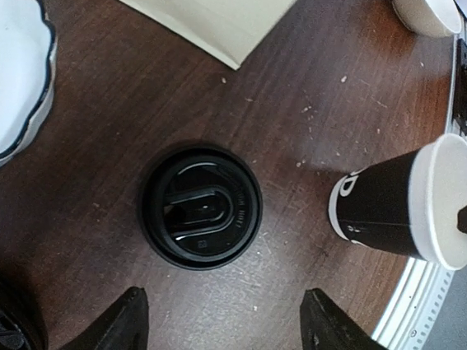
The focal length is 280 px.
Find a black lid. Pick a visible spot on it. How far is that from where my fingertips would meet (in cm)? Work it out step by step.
Where the fingertips would meet: pixel (225, 304), depth: about 9.3 cm
Black lid: pixel (201, 202), depth: about 18.1 cm
Ahead = object depth - fingertip depth = 18.1 - 9.3 = 8.8 cm
Right of the fingertips: about -1.5 cm
Down from the fingertips: about -2.6 cm
Distance = sqrt(ahead^2 + right^2 + down^2) = sqrt(8.8^2 + (-1.5)^2 + (-2.6)^2) = 9.3 cm
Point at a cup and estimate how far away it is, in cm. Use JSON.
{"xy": [397, 206], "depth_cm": 14.3}
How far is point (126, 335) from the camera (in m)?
0.076
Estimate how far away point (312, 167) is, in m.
0.225
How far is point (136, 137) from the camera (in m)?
0.188
